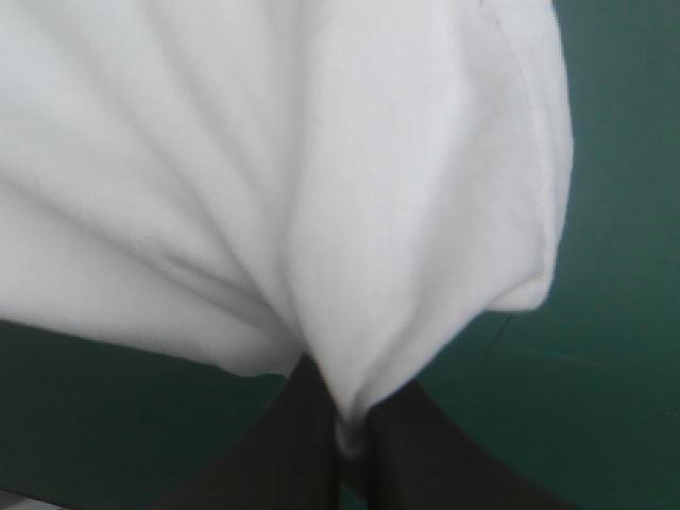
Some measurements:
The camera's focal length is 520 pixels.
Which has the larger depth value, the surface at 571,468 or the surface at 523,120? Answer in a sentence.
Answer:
I think the surface at 571,468.
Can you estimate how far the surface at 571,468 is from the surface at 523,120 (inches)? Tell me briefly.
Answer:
Best guess: 5.9 in.
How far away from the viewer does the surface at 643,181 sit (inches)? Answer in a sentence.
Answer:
Its depth is about 7.9 in.
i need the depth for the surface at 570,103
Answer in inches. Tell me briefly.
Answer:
7.8 in from the camera.
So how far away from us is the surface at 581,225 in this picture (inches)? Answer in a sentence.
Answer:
I'd estimate 8.1 in.
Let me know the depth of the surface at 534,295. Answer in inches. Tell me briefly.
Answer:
Approximately 8.3 in.
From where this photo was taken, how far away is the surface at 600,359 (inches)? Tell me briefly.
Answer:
About 8.5 in from the camera.
